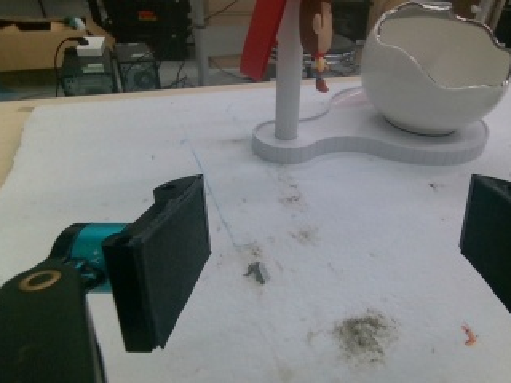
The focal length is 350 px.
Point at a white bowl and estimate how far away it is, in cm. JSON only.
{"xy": [438, 66], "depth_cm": 36.9}
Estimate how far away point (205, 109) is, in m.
0.371
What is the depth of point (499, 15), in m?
2.112
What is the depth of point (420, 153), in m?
0.307
